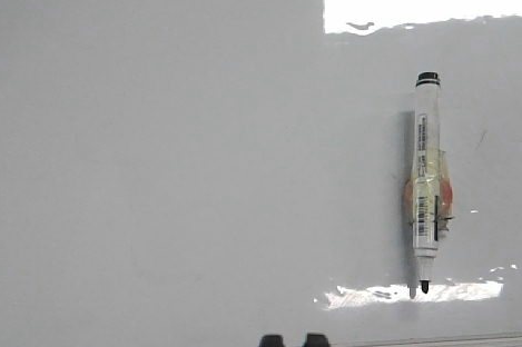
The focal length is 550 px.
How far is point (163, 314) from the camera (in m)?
0.332
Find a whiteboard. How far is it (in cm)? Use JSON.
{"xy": [173, 161], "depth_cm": 35.7}
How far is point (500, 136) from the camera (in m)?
0.363
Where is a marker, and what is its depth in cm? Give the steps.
Location: (427, 154)
Opposite edges: (426, 72), (426, 293)
Size in pixels = 293 - 72 = 221 px
True size ≈ 13.7 cm
Depth = focal length · true size / size in pixels = 550 · 13.7 / 221 = 34.1 cm
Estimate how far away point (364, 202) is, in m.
0.351
